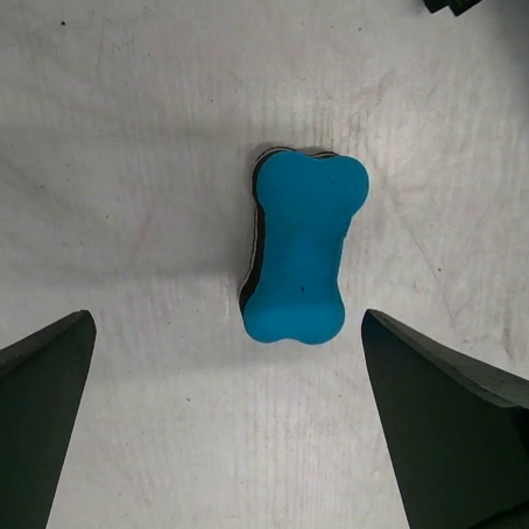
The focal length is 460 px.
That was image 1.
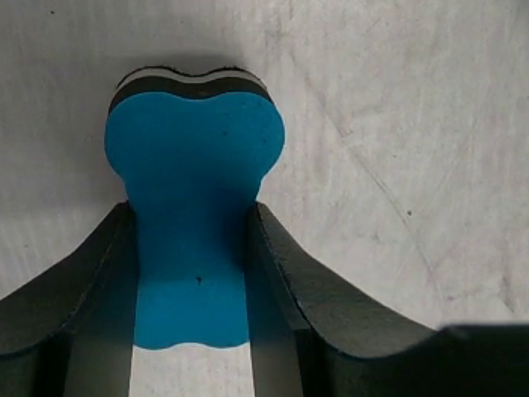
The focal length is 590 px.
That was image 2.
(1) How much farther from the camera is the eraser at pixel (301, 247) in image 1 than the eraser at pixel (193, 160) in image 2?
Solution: 3.7cm
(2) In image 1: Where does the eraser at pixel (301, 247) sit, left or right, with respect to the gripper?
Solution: right
